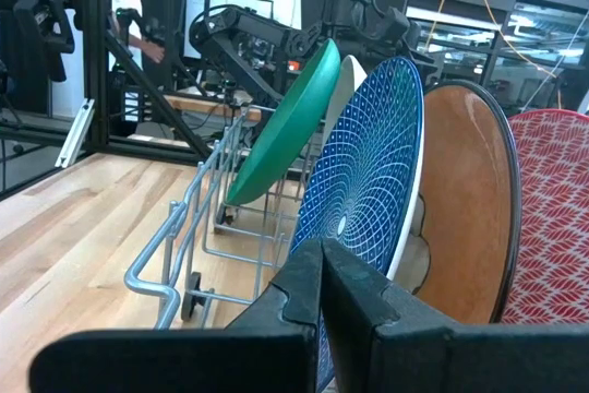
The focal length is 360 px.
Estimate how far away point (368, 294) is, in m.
0.070
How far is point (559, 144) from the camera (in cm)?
22.3
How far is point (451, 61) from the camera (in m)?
4.474
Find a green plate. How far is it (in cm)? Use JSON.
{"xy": [291, 126], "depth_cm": 37.4}
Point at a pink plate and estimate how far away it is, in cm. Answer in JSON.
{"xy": [579, 276], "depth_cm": 19.4}
